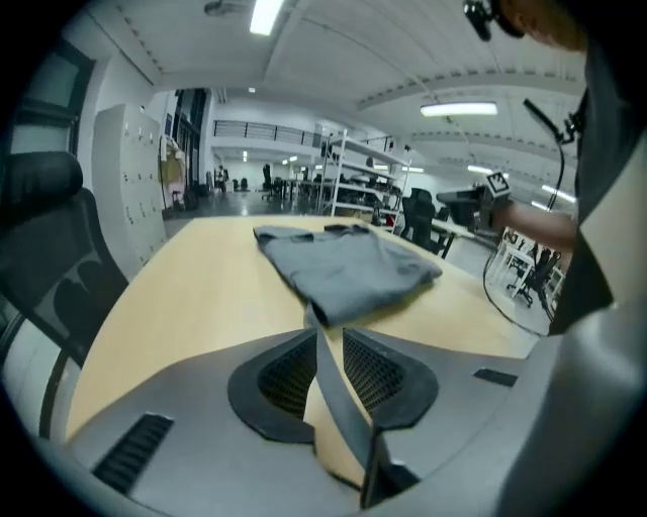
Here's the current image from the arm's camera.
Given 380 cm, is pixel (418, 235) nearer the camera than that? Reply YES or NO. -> YES.
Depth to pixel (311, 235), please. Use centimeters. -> 47.8 cm.
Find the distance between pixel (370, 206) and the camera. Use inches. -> 122.4 in.
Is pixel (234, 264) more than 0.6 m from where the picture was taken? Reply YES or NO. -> NO.
